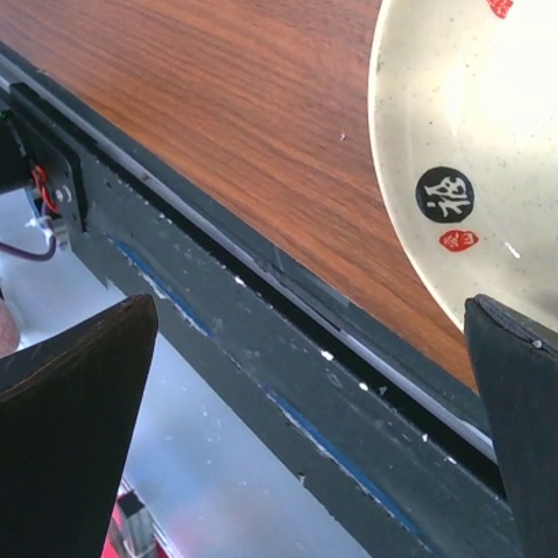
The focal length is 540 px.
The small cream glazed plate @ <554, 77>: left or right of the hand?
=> Right
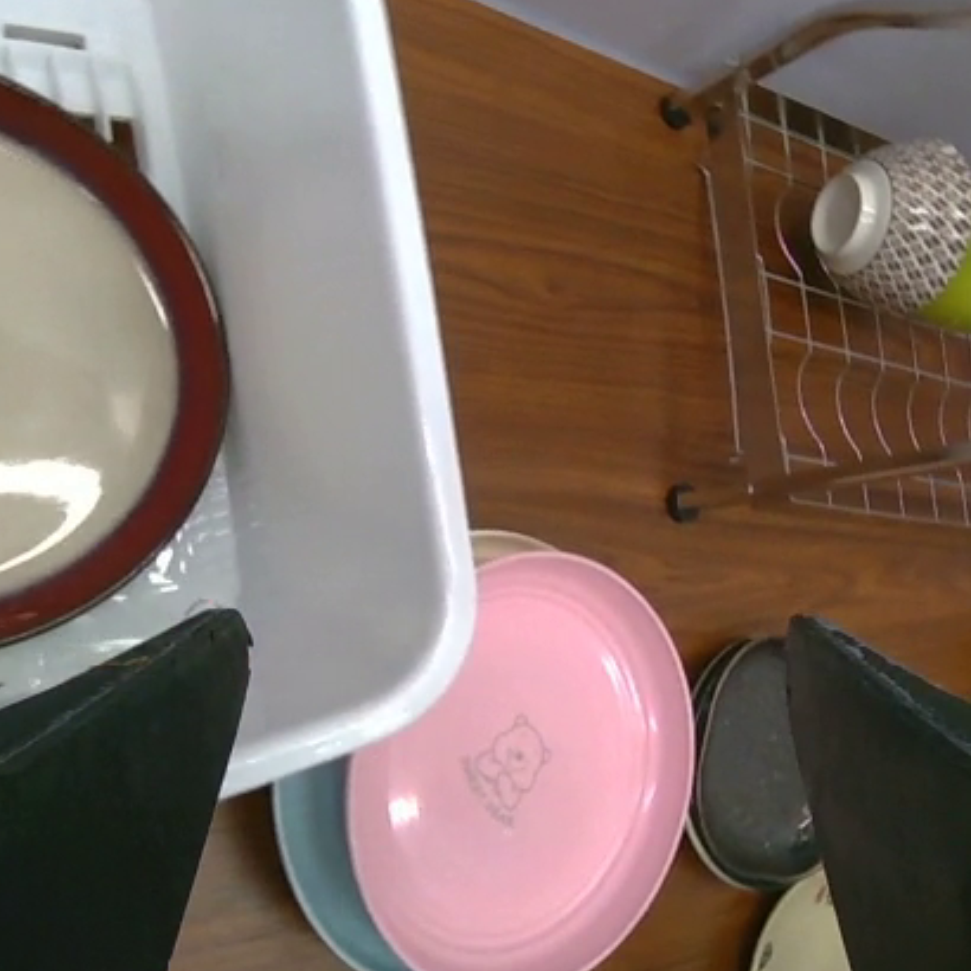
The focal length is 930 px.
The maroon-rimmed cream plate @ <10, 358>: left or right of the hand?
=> Left
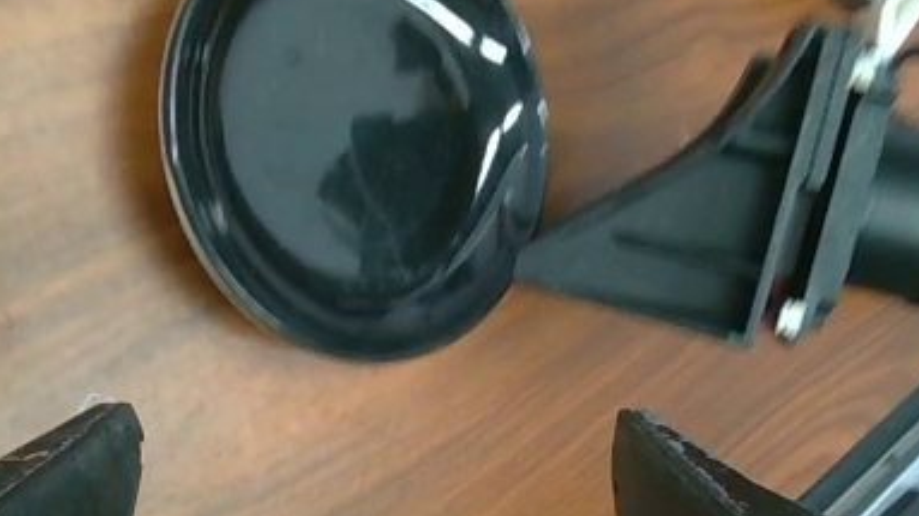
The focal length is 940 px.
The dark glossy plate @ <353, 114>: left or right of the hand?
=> Left
